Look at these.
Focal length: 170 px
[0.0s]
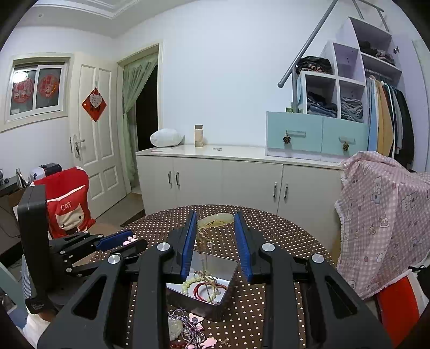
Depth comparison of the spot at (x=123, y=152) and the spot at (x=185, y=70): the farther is the spot at (x=123, y=152).
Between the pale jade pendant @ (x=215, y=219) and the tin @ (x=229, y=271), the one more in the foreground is the pale jade pendant.
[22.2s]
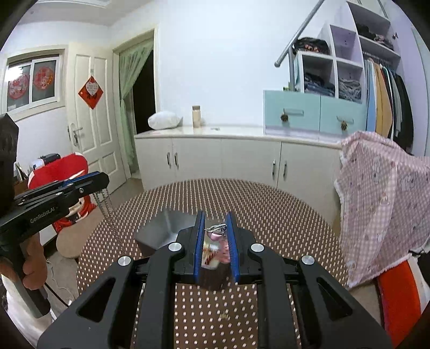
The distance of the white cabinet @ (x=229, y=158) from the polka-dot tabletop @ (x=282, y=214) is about 719 mm.
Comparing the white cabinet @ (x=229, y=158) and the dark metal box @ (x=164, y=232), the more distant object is the white cabinet.
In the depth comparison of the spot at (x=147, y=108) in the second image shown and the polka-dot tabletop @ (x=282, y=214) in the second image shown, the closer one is the polka-dot tabletop @ (x=282, y=214) in the second image shown.
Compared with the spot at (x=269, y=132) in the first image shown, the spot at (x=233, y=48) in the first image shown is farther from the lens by 192 mm.
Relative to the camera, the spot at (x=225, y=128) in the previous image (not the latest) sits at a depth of 1429 mm.
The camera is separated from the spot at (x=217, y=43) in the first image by 1199 mm.
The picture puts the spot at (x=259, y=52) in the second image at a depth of 1067 mm.
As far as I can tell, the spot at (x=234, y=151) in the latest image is 1026 mm from the camera.
